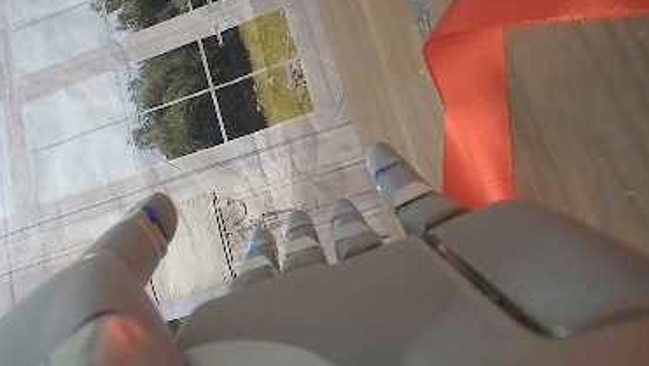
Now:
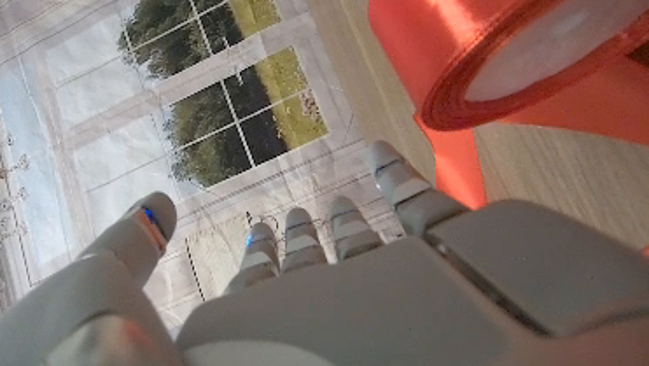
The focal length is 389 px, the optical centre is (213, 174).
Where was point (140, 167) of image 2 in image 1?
[97, 129]
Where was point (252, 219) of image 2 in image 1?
[219, 202]
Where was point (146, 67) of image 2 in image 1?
[115, 16]
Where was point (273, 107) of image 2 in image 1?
[255, 76]
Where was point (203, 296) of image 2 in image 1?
[153, 284]
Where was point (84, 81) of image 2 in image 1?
[44, 26]
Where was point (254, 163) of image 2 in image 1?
[227, 138]
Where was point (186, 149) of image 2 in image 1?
[151, 114]
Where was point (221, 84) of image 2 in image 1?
[198, 44]
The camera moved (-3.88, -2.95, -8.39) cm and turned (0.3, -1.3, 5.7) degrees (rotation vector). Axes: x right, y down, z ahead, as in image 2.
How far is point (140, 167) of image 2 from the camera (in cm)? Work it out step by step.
Same point in image 1: (97, 129)
Lens distortion: small
Corrected for the turn = (97, 129) rotated by (-0.3, 1.3, -5.7) degrees = (103, 143)
Parallax in x = 103 - 140 = -37 px
Pixels from centre = 103 - 213 = -110 px
Depth = (focal length * move right - pixels from centre * move ahead) / parallax = (389 * (-3.88) - (-110) * (-8.39)) / (-37) = (-1509.32 - 922.9) / (-37) = -2432.22 / (-37) = 65.7 cm
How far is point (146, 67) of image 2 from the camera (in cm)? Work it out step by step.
Same point in image 1: (115, 16)
Lens distortion: small, but non-square pixels can throw off triangulation
Estimated depth ~ 68.1 cm
